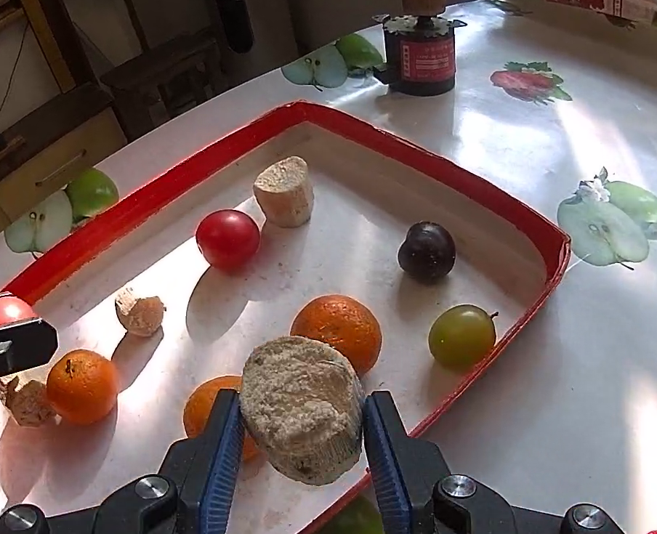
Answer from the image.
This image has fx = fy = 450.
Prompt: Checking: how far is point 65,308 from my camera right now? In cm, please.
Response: 23.4 cm

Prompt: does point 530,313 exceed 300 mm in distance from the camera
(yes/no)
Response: no

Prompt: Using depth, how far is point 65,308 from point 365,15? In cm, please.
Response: 181.8 cm

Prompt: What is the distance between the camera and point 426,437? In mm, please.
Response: 167 mm

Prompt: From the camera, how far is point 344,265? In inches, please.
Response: 9.0 in

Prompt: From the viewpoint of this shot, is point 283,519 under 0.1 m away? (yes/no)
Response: no

